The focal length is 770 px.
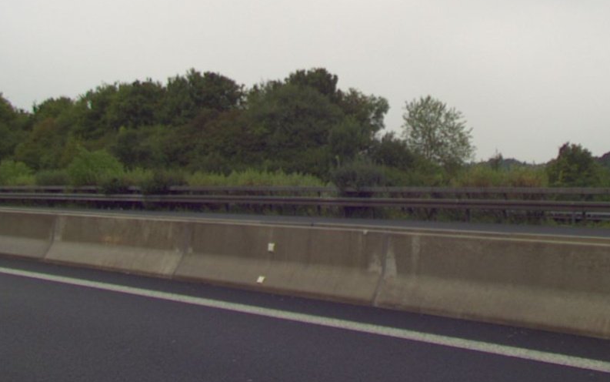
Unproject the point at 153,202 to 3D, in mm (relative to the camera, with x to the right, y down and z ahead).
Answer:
(-7135, 502, 36485)

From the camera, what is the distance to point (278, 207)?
31.2m

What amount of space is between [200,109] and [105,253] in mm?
65908

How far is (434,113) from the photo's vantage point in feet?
248

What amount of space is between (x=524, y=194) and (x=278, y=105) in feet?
153

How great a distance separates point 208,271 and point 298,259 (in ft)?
5.10

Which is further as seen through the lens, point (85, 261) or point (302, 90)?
point (302, 90)

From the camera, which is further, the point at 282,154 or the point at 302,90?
the point at 302,90

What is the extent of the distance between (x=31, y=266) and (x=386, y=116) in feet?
201

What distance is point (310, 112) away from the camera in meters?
68.2

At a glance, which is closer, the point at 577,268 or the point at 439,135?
the point at 577,268

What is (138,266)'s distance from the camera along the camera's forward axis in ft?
37.2

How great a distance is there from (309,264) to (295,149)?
57.1 m

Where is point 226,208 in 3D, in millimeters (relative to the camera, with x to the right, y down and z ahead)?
(-3439, 713, 33765)

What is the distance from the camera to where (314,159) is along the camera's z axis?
64854 millimetres

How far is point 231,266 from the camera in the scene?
33.3ft

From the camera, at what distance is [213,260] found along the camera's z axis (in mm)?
10450

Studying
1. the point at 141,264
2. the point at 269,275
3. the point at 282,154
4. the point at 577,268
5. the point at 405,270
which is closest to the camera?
the point at 577,268

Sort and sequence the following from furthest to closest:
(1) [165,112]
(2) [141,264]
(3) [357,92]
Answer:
(1) [165,112]
(3) [357,92]
(2) [141,264]

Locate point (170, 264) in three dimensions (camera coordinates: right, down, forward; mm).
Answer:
(-1901, 1005, 10946)

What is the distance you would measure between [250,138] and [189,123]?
926 cm

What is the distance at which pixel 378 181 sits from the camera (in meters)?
29.5

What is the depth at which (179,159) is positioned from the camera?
70.3 meters
